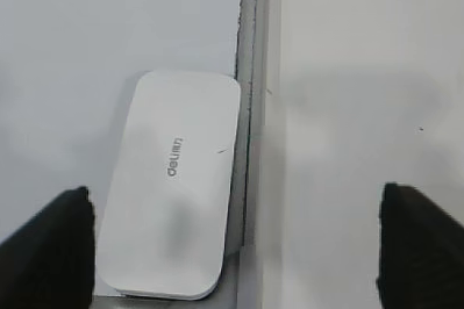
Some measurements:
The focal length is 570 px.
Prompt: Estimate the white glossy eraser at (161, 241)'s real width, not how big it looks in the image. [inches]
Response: 2.3 inches

